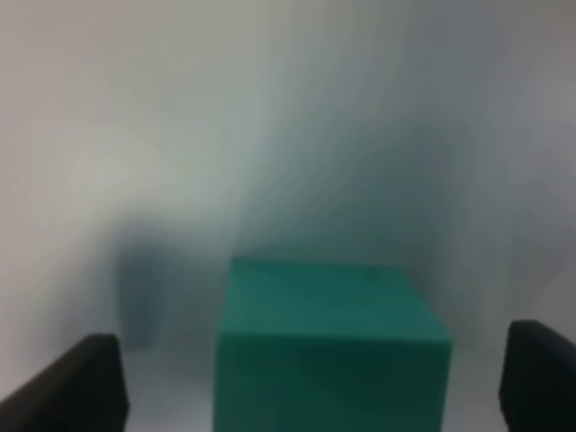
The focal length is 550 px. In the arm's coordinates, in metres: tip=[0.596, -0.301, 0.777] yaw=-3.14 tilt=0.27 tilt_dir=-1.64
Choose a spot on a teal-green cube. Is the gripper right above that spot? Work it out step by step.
Teal-green cube: at (330, 346)
Spot straight below the gripper: (301, 353)
Gap right in the picture ≈ 0.003 m
Gap up in the picture ≈ 0.009 m
Picture right, in the arm's axes = (cos(yaw), sin(yaw)) = (cos(-3.14), sin(-3.14)) = (-1.000, -0.002)
Picture up, in the arm's axes = (-sin(yaw), cos(yaw)) = (0.002, -1.000)
Move = gap right × picture right + gap up × picture up = 0.003 × (-1.000, -0.002) + 0.009 × (0.002, -1.000) = (-0.003, -0.009) m
Target = tip + move = (0.596, -0.301) + (-0.003, -0.009) = (0.593, -0.310) m
Distance to move = √((-0.003)² + (-0.009)²) = 0.009 m
Lined up (within 0.02 m)? 0.009 < 0.02, so yes
